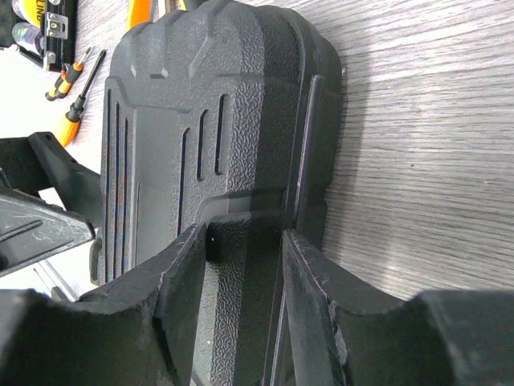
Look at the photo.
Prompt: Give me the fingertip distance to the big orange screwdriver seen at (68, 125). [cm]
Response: 41.7cm.

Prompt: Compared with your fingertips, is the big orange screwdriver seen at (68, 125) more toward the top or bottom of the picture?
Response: Top.

